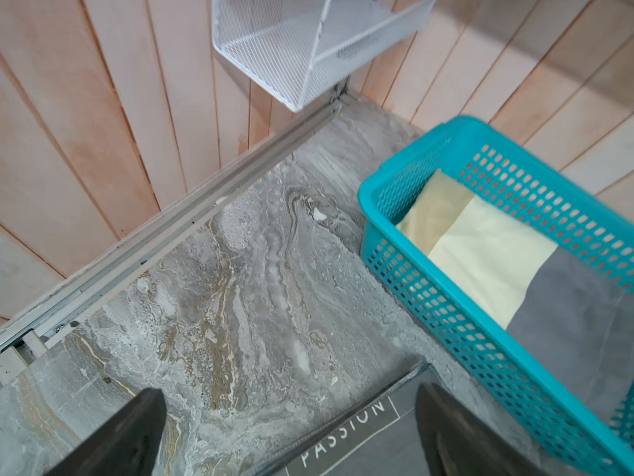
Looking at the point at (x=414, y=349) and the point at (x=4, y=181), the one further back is the point at (x=414, y=349).
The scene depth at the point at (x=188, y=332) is 10 in.
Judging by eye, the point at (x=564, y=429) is 9 in from the camera.
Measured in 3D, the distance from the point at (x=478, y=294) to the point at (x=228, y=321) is 11 in.
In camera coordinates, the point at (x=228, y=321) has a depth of 11 in.
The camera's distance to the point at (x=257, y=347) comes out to 11 in.
